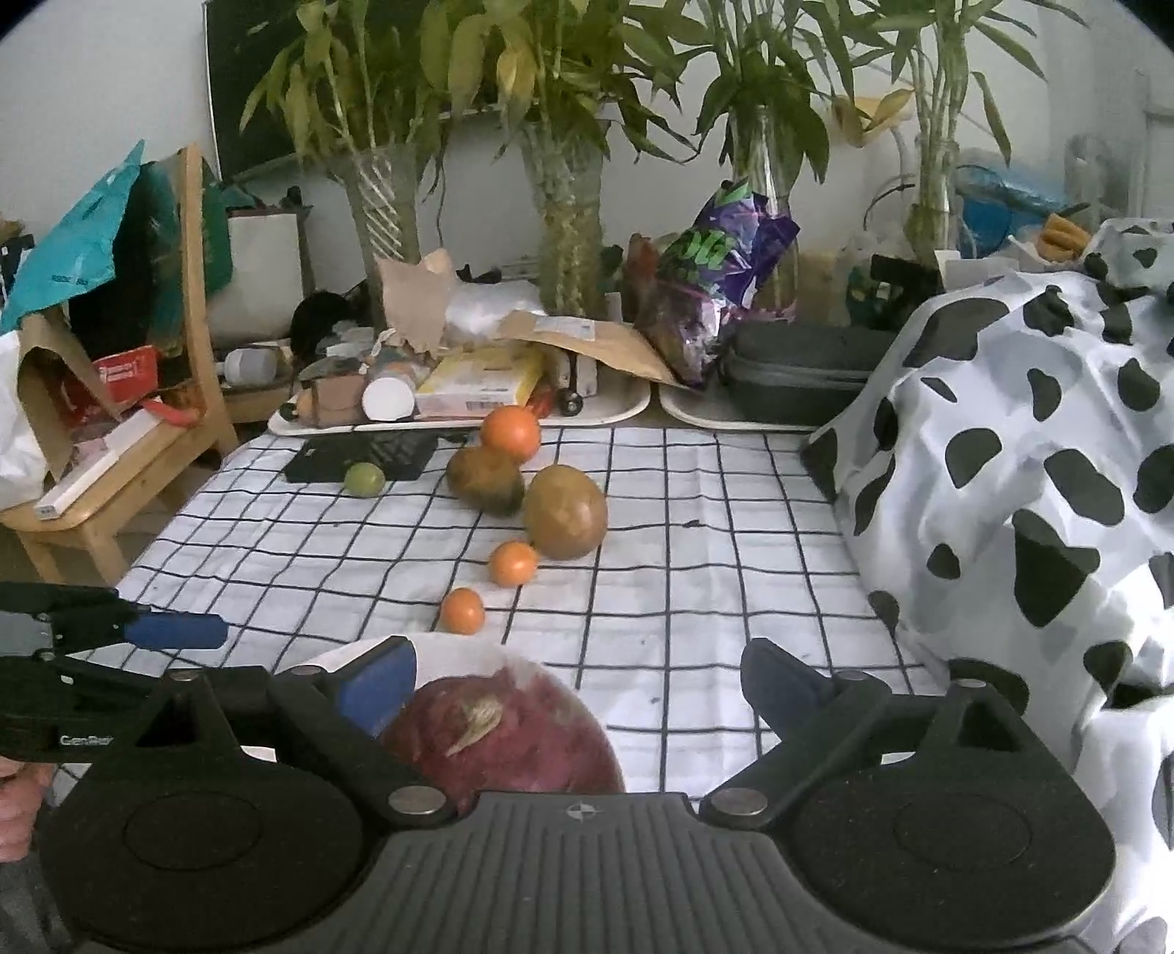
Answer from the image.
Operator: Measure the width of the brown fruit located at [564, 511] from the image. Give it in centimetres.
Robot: Best guess: 5.4 cm.
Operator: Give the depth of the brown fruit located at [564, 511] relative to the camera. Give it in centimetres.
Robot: It's 34.0 cm away.
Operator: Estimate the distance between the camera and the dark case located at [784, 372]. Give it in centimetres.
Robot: Roughly 42.7 cm.
